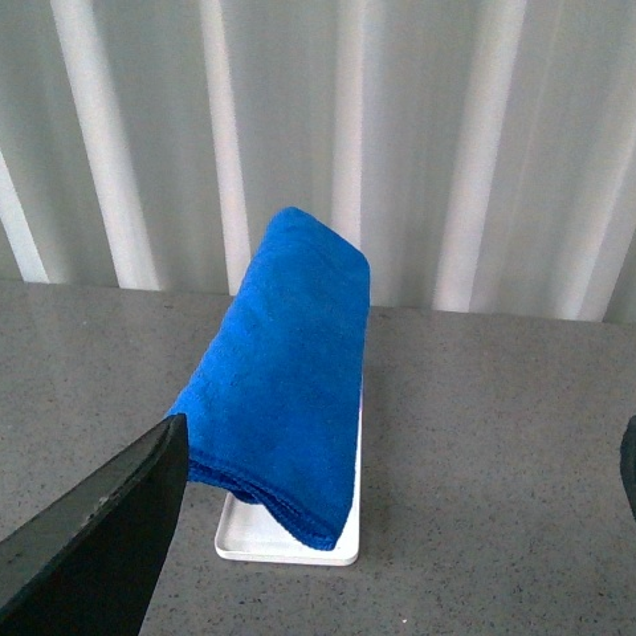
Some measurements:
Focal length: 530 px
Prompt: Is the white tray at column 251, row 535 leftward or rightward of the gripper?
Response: left

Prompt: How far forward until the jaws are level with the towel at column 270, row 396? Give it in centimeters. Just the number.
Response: 18.0

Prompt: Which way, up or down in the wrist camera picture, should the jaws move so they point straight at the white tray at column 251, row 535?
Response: down

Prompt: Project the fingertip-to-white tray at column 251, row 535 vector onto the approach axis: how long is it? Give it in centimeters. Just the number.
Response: 19.0

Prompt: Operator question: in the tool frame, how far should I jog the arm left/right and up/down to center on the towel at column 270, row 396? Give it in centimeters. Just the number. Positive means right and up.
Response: [-5.8, -12.9]

